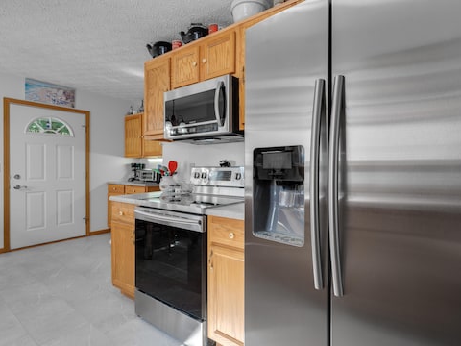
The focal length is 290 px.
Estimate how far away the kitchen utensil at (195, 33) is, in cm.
237.3
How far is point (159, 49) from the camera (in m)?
2.680
